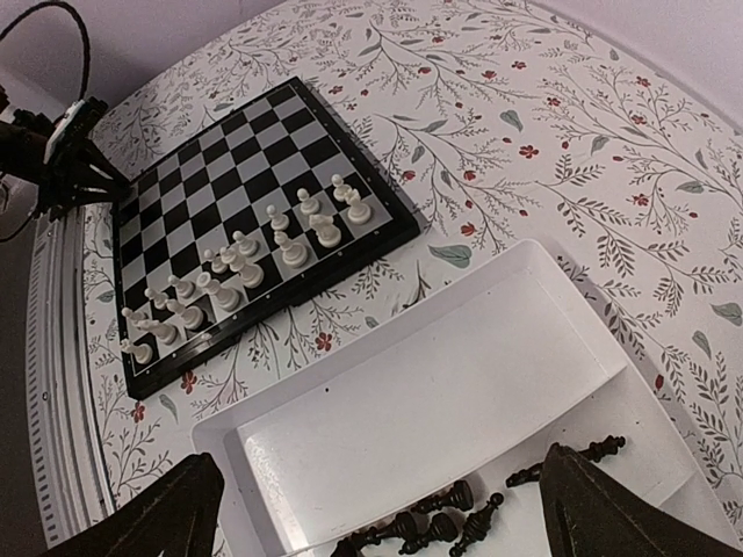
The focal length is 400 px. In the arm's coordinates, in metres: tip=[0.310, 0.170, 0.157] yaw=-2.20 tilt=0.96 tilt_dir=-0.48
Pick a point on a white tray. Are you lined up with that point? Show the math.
White tray: at (453, 391)
Spot straight below the gripper: (431, 473)
Offset right in the picture: about 0.017 m
Offset up in the picture: about 0.051 m
Picture right, in the arm's axes = (cos(yaw), sin(yaw)) = (cos(-2.20), sin(-2.20)) = (-0.589, -0.808)
Picture up, in the arm's axes = (-sin(yaw), cos(yaw)) = (0.808, -0.589)
Move = offset right * picture right + offset up * picture up = 0.017 * (-0.589, -0.808) + 0.051 * (0.808, -0.589) = (0.031, -0.044) m
Target = tip + move = (0.310, 0.170) + (0.031, -0.044) = (0.341, 0.126) m
Length of the move = sqrt(0.031^2 + (-0.044)^2) = 0.054 m
Lined up (within 0.02 m)? 0.054 >= 0.02, so no
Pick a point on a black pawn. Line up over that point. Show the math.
Black pawn: at (478, 522)
Spot straight below the gripper: (431, 473)
Offset right in the picture: about 0.028 m
Offset up in the picture: about -0.033 m
Picture right, in the arm's axes = (cos(yaw), sin(yaw)) = (cos(-2.20), sin(-2.20)) = (-0.589, -0.808)
Picture up, in the arm's axes = (-sin(yaw), cos(yaw)) = (0.808, -0.589)
Move = offset right * picture right + offset up * picture up = 0.028 * (-0.589, -0.808) + (-0.033) * (0.808, -0.589) = (-0.043, -0.003) m
Target = tip + move = (0.310, 0.170) + (-0.043, -0.003) = (0.267, 0.167) m
Length of the move = sqrt((-0.043)^2 + (-0.003)^2) = 0.043 m
Lined up before moving (within 0.02 m)? 0.043 >= 0.02, so no
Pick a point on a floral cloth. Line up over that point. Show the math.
Floral cloth: at (517, 127)
Spot straight below the gripper: (431, 473)
Offset right in the picture: about 0.108 m
Offset up in the picture: about 0.281 m
Picture right, in the arm's axes = (cos(yaw), sin(yaw)) = (cos(-2.20), sin(-2.20)) = (-0.589, -0.808)
Picture up, in the arm's axes = (-sin(yaw), cos(yaw)) = (0.808, -0.589)
Move = offset right * picture right + offset up * picture up = 0.108 * (-0.589, -0.808) + 0.281 * (0.808, -0.589) = (0.163, -0.253) m
Target = tip + move = (0.310, 0.170) + (0.163, -0.253) = (0.473, -0.083) m
Length of the move = sqrt(0.163^2 + (-0.253)^2) = 0.301 m
Lined up before moving (within 0.02 m)? 0.301 >= 0.02, so no
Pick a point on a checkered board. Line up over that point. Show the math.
Checkered board: at (280, 145)
Spot straight below the gripper: (431, 473)
Offset right in the picture: about -0.122 m
Offset up in the picture: about 0.296 m
Picture right, in the arm's axes = (cos(yaw), sin(yaw)) = (cos(-2.20), sin(-2.20)) = (-0.589, -0.808)
Picture up, in the arm's axes = (-sin(yaw), cos(yaw)) = (0.808, -0.589)
Move = offset right * picture right + offset up * picture up = -0.122 * (-0.589, -0.808) + 0.296 * (0.808, -0.589) = (0.311, -0.076) m
Target = tip + move = (0.310, 0.170) + (0.311, -0.076) = (0.621, 0.094) m
Length of the move = sqrt(0.311^2 + (-0.076)^2) = 0.320 m
Lined up before moving (within 0.02 m)? 0.320 >= 0.02, so no
